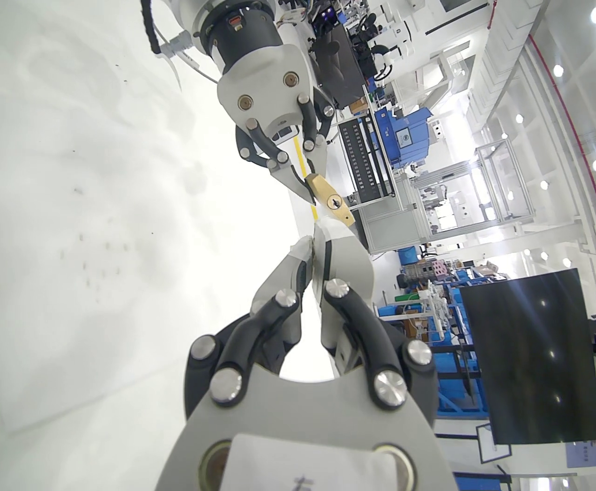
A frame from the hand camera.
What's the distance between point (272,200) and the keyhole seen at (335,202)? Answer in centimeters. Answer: 35.3 centimeters
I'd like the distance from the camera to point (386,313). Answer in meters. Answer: 2.992 meters
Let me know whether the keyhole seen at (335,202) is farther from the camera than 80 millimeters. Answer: yes
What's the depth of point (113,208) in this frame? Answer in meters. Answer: 0.247 meters
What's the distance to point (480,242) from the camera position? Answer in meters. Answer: 5.297 meters
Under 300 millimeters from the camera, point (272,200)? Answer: no
